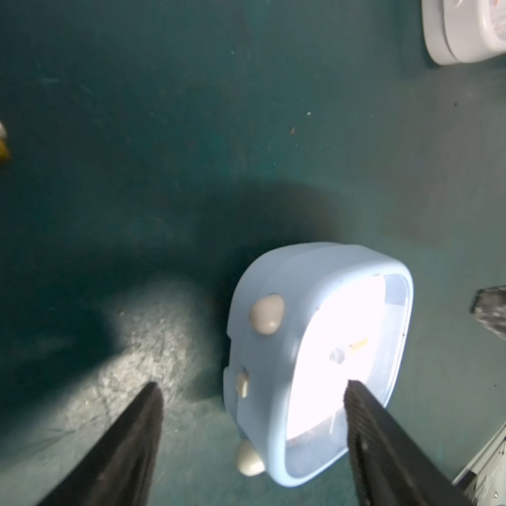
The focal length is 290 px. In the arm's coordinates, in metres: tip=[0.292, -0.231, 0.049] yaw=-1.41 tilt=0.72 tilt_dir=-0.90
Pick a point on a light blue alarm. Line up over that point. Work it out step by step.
Light blue alarm: at (322, 301)
Going straight down, the gripper lands at: (200, 353)
Offset right in the image ≈ 0.023 m
Offset up in the image ≈ 0.029 m
Image right, in the arm's axes = (cos(yaw), sin(yaw)) = (cos(-1.41), sin(-1.41)) = (0.160, -0.987)
Image up, in the arm's axes = (-sin(yaw), cos(yaw)) = (0.987, 0.160)
Move = offset right · image right + offset up · image up = 0.023 · (0.160, -0.987) + 0.029 · (0.987, 0.160) = (0.032, -0.018) m
Target = tip + move = (0.292, -0.231) + (0.032, -0.018) = (0.324, -0.249) m
Length of the move = √(0.032² + (-0.018)²) = 0.037 m
Lined up already (within 0.02 m)? 0.037 ≥ 0.02, so no
